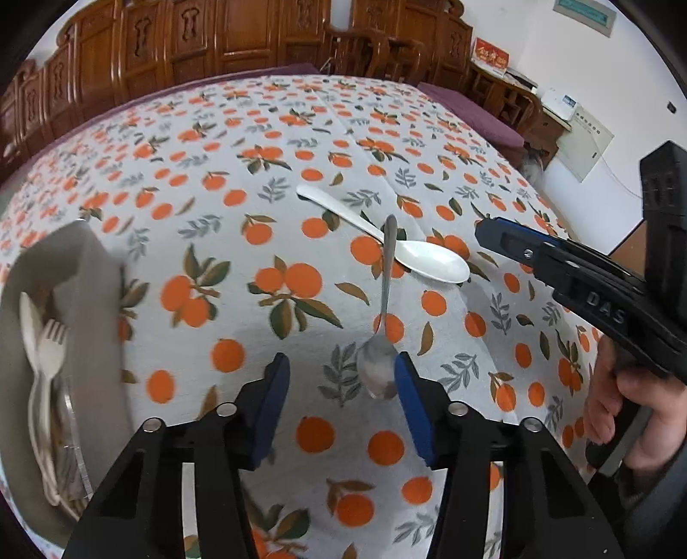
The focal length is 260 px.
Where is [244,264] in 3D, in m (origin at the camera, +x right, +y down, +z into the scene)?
(-0.069, -0.020, 0.174)

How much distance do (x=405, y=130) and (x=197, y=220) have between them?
0.313 m

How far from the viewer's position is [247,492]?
105 mm

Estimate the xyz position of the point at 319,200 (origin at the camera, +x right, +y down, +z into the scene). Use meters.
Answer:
(-0.020, -0.076, 0.208)

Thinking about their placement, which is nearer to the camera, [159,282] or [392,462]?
[392,462]

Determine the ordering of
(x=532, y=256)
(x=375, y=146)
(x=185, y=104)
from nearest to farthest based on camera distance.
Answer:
1. (x=532, y=256)
2. (x=375, y=146)
3. (x=185, y=104)

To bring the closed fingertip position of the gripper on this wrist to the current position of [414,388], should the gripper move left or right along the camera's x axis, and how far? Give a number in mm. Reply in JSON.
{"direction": "right", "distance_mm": 26}

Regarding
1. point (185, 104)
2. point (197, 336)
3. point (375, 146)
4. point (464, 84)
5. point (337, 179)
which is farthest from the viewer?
point (464, 84)

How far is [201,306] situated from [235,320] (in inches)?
1.03

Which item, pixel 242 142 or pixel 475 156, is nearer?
pixel 242 142

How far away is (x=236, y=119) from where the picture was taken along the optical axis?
284mm

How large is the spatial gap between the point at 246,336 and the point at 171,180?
0.190 meters

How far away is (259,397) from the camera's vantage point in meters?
0.081

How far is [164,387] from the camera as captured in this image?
4.87 inches

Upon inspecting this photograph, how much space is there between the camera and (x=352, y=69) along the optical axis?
622 millimetres

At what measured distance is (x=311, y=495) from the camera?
0.110 metres

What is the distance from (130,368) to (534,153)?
188.1cm

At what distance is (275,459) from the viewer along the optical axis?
118mm

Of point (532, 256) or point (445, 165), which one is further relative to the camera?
point (445, 165)

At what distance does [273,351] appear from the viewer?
0.487ft

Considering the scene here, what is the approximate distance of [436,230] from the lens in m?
0.224

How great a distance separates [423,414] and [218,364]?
11.7cm

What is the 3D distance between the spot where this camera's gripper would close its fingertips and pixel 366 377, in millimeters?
26

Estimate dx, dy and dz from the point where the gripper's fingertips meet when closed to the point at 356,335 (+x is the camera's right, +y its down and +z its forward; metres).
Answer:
(0.008, -0.008, 0.032)

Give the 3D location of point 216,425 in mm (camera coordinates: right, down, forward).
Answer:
(-38, 40, 65)

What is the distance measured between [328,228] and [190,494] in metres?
0.208

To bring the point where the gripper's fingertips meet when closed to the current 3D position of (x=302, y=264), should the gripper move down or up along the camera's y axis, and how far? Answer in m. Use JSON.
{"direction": "up", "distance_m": 0.055}
